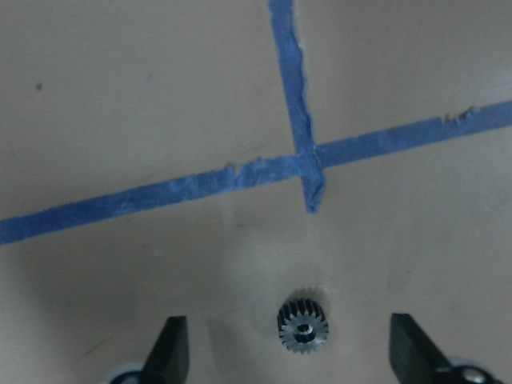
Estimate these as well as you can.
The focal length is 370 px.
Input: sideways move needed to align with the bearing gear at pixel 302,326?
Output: Right 0.7cm
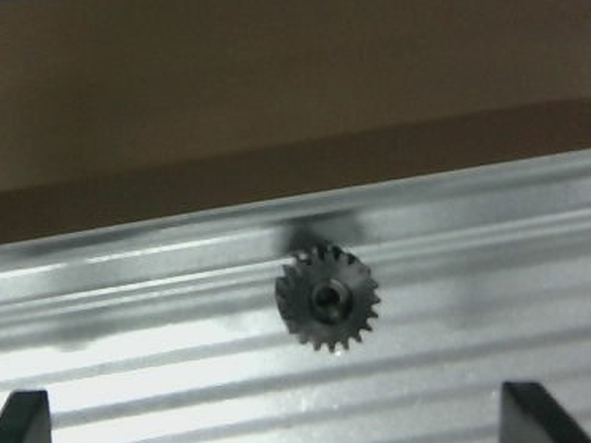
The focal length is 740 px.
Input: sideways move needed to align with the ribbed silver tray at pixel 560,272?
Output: Right 6.7cm
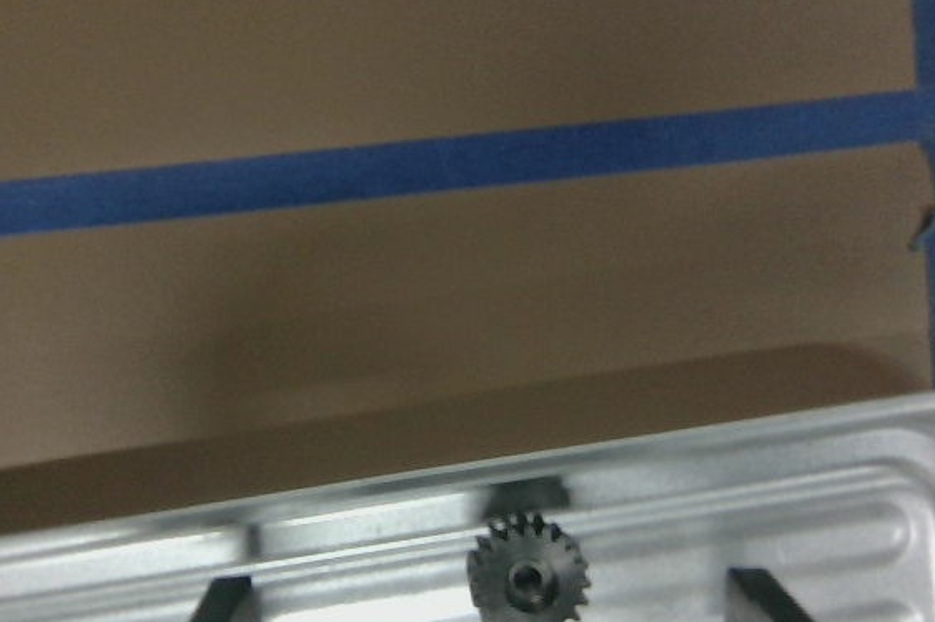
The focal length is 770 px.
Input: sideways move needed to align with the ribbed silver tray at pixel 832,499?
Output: Right 6.7cm
